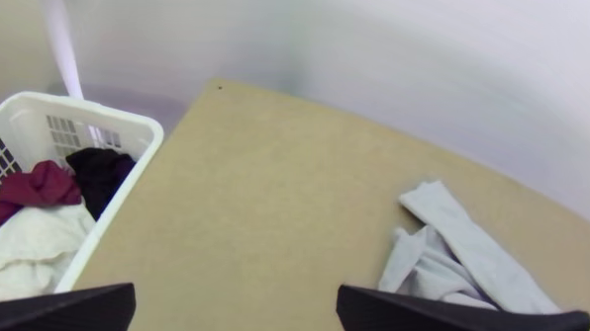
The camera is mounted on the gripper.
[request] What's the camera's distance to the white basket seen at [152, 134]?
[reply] 509 millimeters.
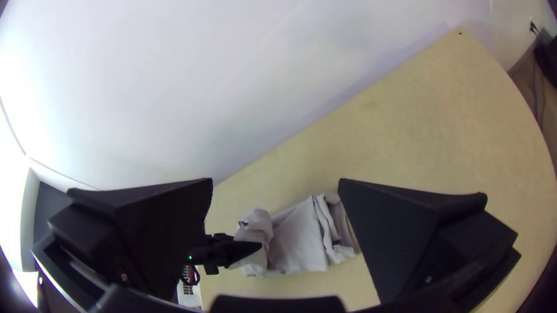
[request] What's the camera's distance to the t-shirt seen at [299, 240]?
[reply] 389 millimeters.
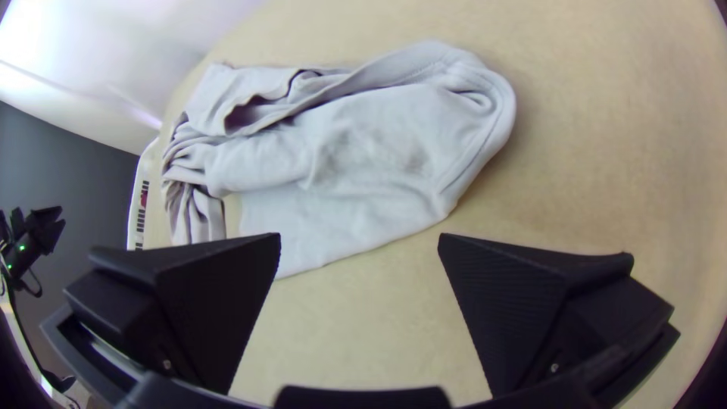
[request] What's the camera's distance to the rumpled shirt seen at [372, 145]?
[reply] 163 millimeters.
